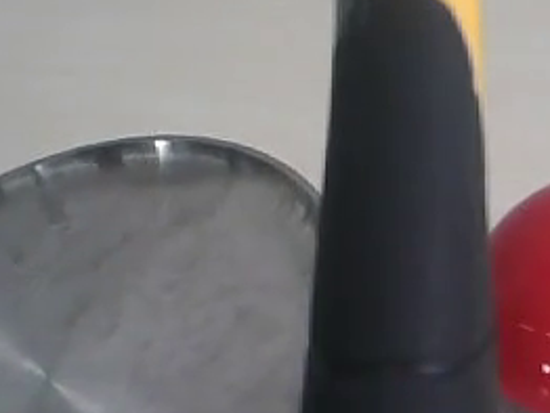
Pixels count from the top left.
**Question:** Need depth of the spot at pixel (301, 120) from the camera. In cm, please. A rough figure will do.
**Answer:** I'd say 50 cm.

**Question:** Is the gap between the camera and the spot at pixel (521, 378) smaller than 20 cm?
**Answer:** No.

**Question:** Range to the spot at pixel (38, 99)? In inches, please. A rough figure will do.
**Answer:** I'd say 23 in.

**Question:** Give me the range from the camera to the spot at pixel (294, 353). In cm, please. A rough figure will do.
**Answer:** Roughly 39 cm from the viewpoint.

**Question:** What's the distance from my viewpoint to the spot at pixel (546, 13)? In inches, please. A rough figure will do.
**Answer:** Somewhere near 20 in.

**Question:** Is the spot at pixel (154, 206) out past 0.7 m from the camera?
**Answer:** No.

